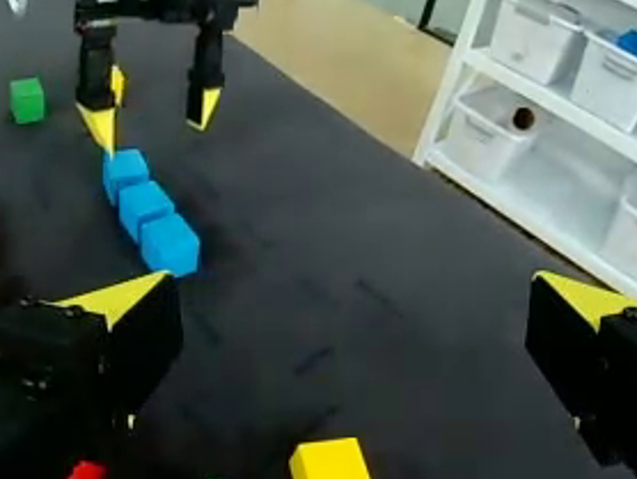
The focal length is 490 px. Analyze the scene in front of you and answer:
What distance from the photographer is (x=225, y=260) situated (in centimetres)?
34.6

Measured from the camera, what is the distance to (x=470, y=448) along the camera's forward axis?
0.270m

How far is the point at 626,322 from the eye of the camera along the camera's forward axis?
0.077m

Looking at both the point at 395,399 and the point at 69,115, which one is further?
the point at 69,115

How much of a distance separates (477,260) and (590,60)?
3.773 feet

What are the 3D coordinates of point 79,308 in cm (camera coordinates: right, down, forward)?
(-4.5, 1.6, 8.5)

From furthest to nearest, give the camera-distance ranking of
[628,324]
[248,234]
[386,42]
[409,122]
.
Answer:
[386,42] → [409,122] → [248,234] → [628,324]

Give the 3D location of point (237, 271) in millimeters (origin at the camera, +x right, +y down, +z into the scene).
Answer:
(-57, 24, 341)

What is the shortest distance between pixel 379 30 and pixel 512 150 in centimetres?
196.5

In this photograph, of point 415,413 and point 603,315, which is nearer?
point 603,315

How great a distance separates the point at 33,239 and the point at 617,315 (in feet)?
1.120

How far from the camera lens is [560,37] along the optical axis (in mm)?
1229

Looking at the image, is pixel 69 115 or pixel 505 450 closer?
pixel 505 450

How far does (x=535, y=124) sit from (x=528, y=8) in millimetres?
377

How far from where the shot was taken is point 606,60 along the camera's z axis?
3.782 ft

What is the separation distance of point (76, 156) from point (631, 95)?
4.535ft

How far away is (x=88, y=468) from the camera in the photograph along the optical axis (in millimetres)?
194

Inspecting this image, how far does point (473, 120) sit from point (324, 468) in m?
1.517

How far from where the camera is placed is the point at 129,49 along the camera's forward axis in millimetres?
545

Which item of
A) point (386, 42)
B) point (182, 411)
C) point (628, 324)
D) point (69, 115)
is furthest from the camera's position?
point (386, 42)

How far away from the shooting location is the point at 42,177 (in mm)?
349

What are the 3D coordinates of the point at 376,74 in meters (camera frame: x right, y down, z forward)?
(0.318, -0.904, 2.544)

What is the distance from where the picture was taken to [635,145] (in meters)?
1.185
